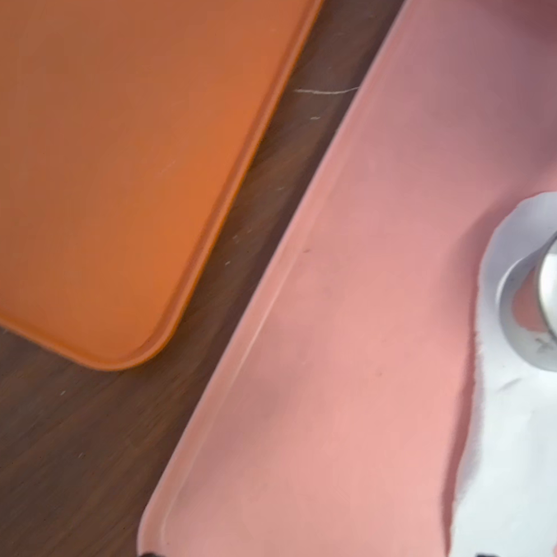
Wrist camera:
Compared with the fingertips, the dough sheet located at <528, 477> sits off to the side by 11.5 cm right.
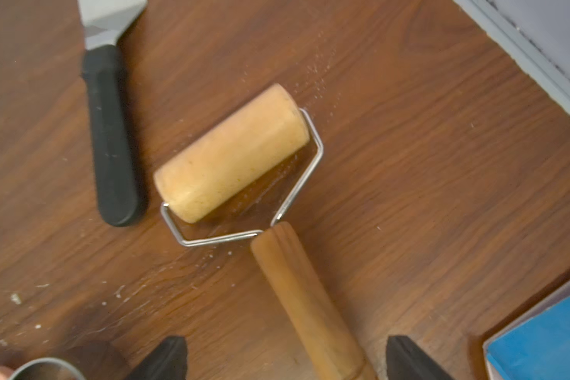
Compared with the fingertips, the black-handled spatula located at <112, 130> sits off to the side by 12.3 cm left.
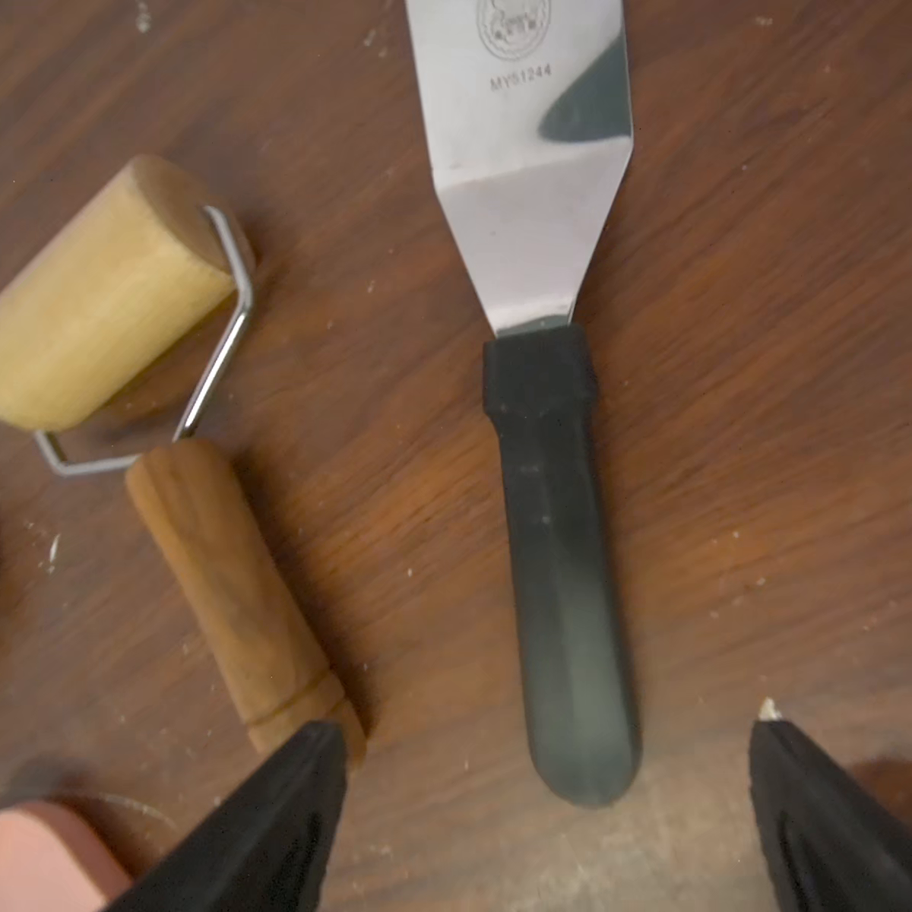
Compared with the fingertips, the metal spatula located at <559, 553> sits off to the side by 1.3 cm right.
